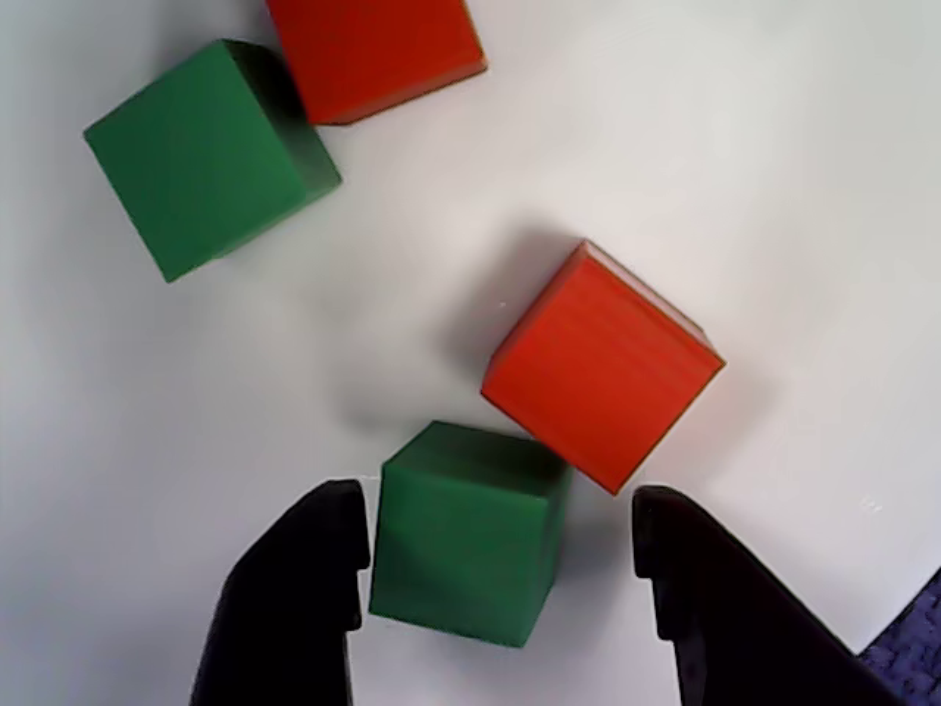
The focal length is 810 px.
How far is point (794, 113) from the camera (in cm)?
11.0
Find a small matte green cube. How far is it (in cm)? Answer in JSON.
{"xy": [210, 155], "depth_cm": 8.8}
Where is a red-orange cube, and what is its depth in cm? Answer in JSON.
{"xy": [603, 364], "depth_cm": 9.9}
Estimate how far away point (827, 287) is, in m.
0.115
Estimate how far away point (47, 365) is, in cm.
11.5
